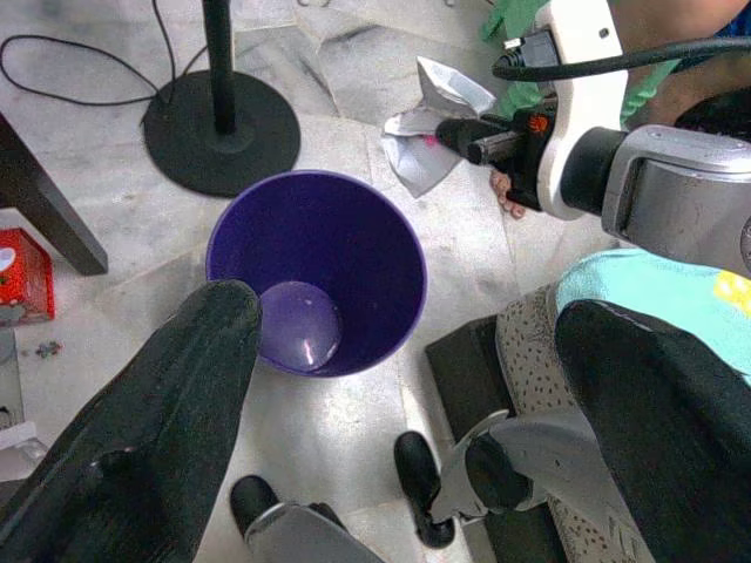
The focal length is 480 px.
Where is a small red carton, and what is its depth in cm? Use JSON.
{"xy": [27, 299], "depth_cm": 66.9}
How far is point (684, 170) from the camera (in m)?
0.211
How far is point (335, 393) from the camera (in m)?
0.819
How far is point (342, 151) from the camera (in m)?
0.982
